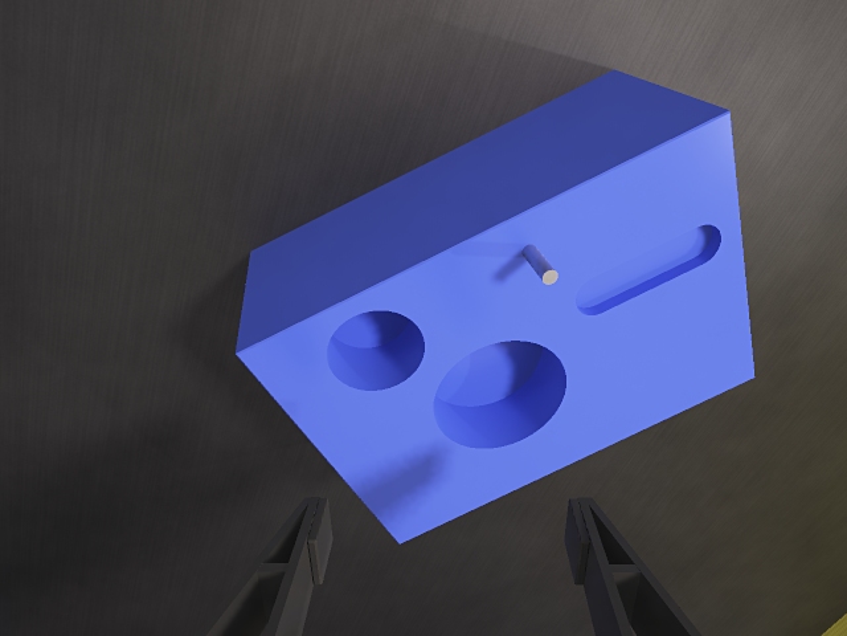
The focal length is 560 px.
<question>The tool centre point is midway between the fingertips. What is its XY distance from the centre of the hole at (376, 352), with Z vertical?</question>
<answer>1.1in.</answer>
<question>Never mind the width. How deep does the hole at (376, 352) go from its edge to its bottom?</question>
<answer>0.9in.</answer>
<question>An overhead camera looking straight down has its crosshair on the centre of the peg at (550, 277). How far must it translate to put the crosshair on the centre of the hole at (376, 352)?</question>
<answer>2.1in.</answer>
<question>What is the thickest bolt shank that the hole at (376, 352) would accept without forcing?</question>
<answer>1.2in.</answer>
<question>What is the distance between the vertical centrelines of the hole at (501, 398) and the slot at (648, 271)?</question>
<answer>2.5in.</answer>
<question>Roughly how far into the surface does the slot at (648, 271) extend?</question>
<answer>0.2in.</answer>
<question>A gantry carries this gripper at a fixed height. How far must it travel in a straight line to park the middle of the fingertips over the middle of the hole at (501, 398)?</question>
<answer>1.1in.</answer>
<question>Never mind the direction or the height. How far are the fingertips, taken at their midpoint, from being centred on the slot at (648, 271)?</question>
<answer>3.4in.</answer>
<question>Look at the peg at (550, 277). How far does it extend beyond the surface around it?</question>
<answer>0.6in.</answer>
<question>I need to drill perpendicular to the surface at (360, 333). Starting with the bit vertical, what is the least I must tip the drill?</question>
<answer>0 deg.</answer>
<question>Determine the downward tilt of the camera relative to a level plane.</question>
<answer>56 deg.</answer>
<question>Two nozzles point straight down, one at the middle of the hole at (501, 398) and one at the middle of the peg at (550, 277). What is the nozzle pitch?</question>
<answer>2.2in.</answer>
